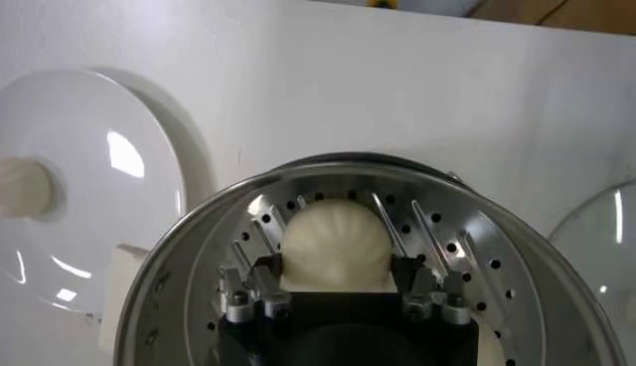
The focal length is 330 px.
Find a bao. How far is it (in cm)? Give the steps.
Location: (335, 245)
Edge pixels: (280, 245), (392, 245)
Span in pixels = 392 - 280 = 112 px
Real span ≈ 8.3 cm
Depth = focal length × real span / span in pixels = 330 × 8.3 / 112 = 24.5 cm
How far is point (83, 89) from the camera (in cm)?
40.3
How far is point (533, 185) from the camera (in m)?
0.361
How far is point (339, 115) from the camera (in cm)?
37.9
